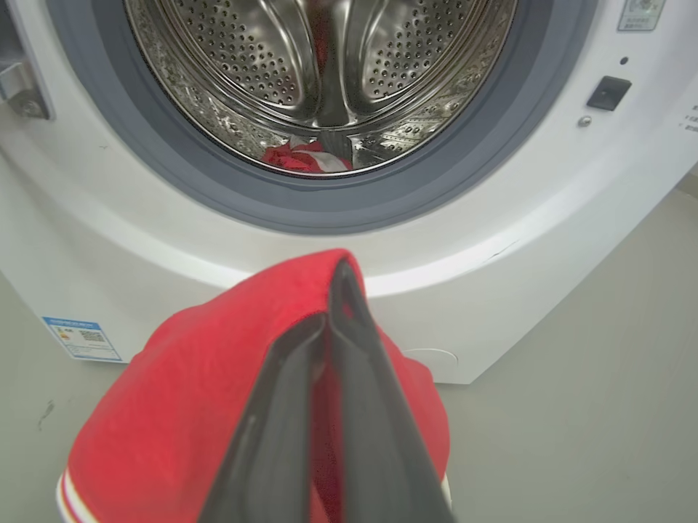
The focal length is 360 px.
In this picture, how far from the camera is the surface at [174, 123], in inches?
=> Approximately 12.3 inches.
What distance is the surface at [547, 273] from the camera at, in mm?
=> Maybe 379 millimetres.
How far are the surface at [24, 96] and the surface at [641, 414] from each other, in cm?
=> Estimated: 93.5 centimetres.
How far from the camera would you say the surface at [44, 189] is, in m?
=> The surface at [44, 189] sits about 0.283 metres away.
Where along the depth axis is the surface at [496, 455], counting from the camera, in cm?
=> Maybe 55.6 centimetres.
